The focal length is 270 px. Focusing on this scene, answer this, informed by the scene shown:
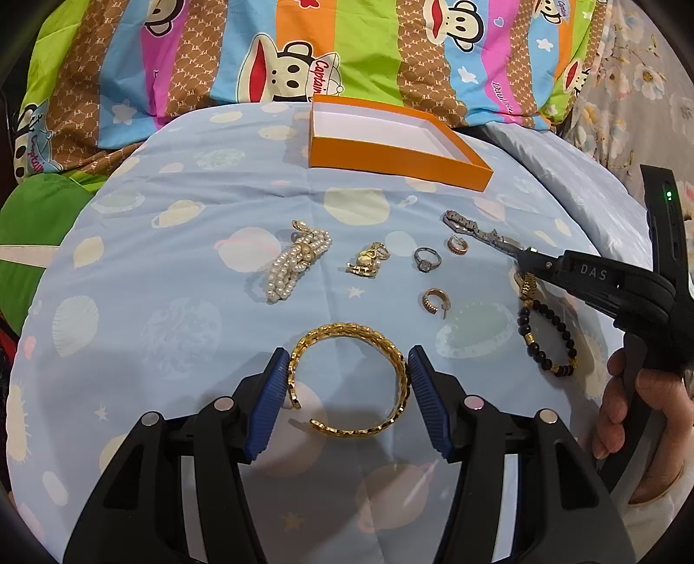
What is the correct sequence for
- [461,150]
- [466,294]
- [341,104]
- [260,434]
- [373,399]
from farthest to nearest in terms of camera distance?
[341,104]
[461,150]
[466,294]
[373,399]
[260,434]

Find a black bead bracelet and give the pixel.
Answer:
(547, 339)

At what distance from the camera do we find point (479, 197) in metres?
0.269

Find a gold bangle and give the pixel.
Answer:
[347,329]

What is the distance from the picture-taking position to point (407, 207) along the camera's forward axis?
222 mm

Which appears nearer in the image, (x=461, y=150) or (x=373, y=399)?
(x=373, y=399)

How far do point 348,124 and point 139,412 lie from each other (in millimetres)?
401

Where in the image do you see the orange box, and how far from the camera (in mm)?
[389, 156], 244 mm

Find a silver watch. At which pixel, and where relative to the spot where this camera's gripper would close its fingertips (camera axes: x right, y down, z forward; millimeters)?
(477, 231), offset (119, -81, 89)

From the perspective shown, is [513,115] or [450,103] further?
[513,115]

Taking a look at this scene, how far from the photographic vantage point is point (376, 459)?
0.104 m

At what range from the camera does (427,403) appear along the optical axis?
8.6 centimetres

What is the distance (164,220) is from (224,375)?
0.455ft

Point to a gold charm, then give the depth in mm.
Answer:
[365, 260], 174 mm

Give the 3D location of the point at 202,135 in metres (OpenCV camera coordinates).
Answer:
(-0.188, -0.191, 0.273)

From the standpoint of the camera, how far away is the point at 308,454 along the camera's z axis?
4.00 inches

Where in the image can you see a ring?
(427, 259)

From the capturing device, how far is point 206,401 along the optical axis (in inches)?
4.19

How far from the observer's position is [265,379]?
89 millimetres

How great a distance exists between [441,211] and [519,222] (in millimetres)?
116

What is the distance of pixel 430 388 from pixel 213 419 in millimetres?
72

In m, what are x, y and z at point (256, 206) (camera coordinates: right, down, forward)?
(-0.071, -0.059, 0.196)

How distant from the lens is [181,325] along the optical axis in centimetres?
12.7
